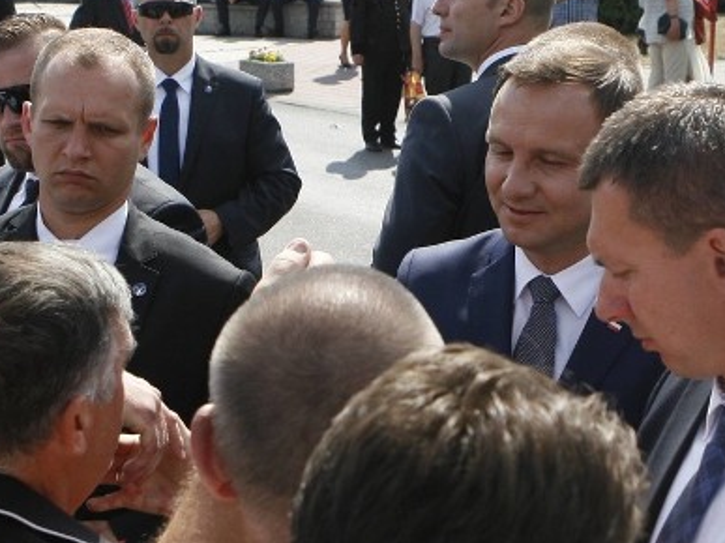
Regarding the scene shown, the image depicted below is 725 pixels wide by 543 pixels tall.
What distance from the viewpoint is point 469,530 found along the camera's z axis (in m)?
1.41

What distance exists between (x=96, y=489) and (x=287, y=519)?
1.30m

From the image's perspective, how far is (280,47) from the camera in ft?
77.0

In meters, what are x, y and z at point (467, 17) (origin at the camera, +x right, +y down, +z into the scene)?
(0.37, -0.90, 5.43)

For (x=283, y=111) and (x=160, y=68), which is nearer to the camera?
(x=160, y=68)

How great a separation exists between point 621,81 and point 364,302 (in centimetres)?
180

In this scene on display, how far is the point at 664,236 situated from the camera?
2.52 m

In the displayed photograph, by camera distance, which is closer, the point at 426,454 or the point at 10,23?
the point at 426,454

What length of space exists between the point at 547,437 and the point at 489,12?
4102 mm

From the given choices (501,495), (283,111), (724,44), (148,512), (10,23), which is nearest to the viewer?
(501,495)

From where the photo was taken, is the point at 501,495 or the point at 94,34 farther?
the point at 94,34

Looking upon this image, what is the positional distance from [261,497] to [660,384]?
1.39m

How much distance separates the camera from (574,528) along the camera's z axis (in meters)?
1.46

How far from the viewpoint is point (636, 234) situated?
2562 mm

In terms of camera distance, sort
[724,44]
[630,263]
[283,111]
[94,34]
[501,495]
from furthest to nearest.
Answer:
[724,44] → [283,111] → [94,34] → [630,263] → [501,495]

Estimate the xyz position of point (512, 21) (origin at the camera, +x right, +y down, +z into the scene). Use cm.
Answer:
(53, -89, 543)

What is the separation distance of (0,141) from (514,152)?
229 centimetres

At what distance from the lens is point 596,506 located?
1488 mm

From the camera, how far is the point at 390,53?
1456 centimetres

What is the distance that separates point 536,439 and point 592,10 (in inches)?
666

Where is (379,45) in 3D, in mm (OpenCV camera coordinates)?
(160, -2141, 14544)

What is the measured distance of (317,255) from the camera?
308 cm

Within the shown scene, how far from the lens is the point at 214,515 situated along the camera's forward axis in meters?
2.05
